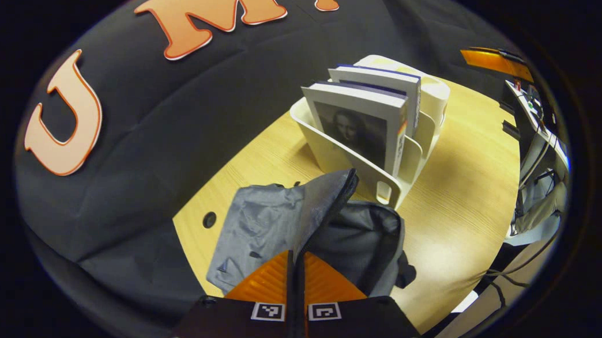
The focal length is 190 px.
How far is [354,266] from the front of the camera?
0.290 meters

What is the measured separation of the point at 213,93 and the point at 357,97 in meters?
0.381

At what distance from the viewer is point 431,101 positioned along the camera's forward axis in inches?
13.94

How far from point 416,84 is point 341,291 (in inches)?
11.56

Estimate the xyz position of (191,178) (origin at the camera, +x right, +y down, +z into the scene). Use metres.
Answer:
(-0.351, 0.030, 0.519)

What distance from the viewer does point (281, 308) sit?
0.058 m

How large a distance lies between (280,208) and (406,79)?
38.8 centimetres

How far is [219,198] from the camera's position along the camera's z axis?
0.528m

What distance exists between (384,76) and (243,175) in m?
0.487

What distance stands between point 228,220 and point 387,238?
1.236ft

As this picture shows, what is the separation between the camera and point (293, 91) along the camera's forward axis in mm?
627

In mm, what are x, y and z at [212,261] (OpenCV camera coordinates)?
(-215, 257, 360)

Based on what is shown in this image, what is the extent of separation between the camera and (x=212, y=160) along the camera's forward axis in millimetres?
547

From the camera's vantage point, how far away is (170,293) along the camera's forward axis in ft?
1.439

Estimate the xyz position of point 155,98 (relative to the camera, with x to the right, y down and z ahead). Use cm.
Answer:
(-33.1, -19.5, 29.8)

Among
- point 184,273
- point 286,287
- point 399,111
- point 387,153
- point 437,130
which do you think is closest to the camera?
point 286,287

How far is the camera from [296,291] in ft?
0.261

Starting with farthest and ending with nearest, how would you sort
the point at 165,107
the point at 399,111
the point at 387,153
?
the point at 165,107 → the point at 387,153 → the point at 399,111

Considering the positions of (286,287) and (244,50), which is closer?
(286,287)

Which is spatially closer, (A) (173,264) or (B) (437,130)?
(B) (437,130)

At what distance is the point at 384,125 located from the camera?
22.5 centimetres

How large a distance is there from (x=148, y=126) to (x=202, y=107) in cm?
15.6

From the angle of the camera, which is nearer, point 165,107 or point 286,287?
point 286,287
